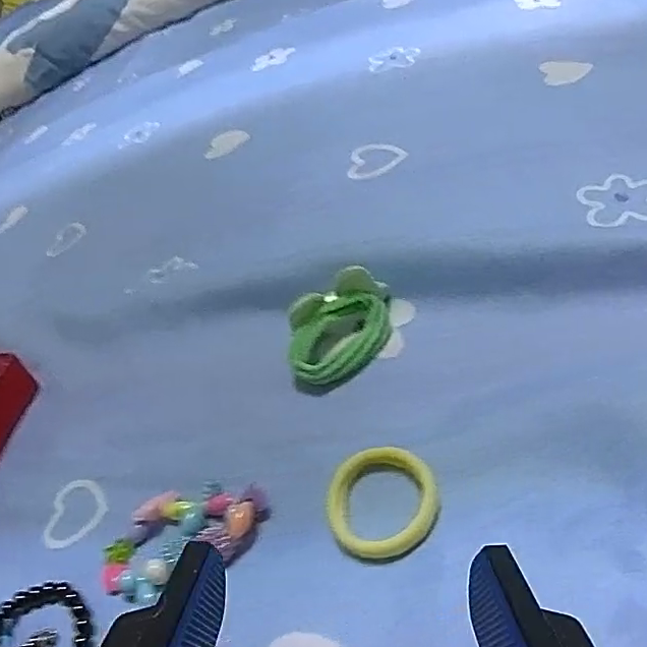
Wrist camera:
What's the green scrunchie's width? (Unit: cm) Return JSON.
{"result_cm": 4.9}
What's the distance to the green scrunchie from the camera position? (Unit: cm) Return JSON.
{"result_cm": 25.6}
